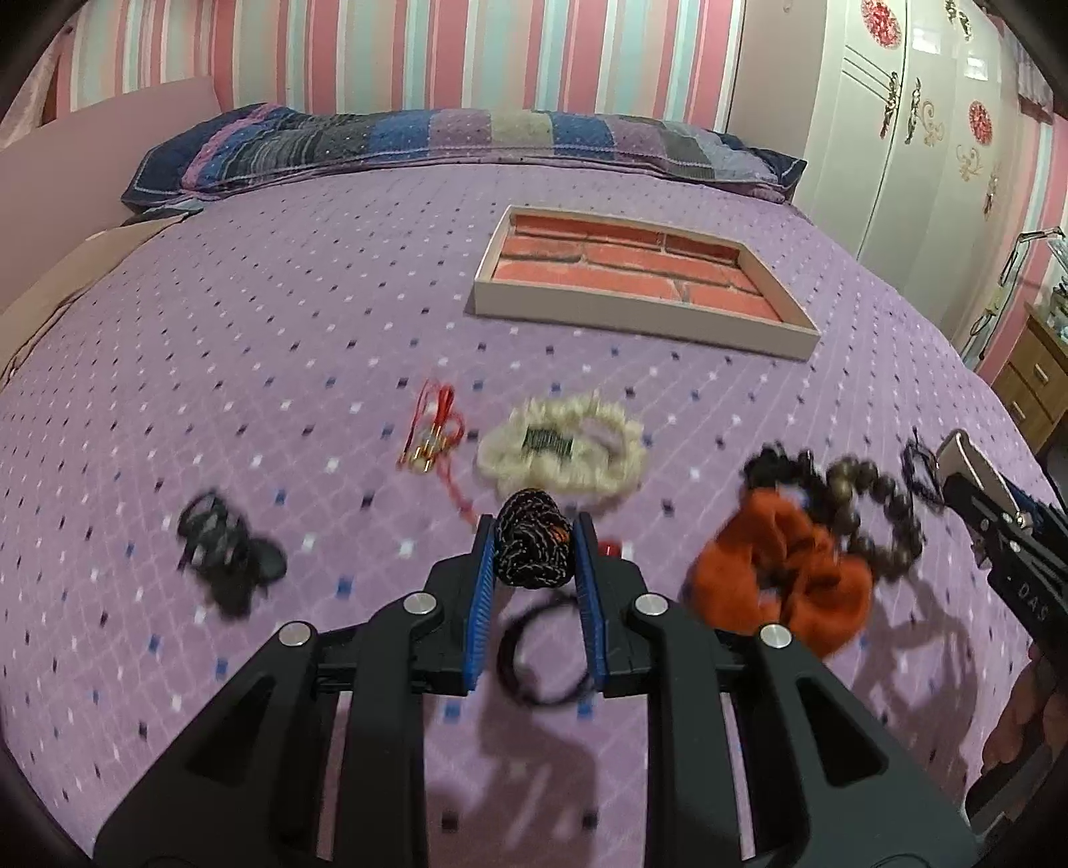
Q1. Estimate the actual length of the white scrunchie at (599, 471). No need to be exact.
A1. 9 cm

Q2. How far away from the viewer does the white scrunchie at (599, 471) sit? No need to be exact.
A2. 20 cm

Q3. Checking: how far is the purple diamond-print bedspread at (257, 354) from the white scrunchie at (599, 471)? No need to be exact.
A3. 29 cm

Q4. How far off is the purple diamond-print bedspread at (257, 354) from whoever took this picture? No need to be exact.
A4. 29 cm

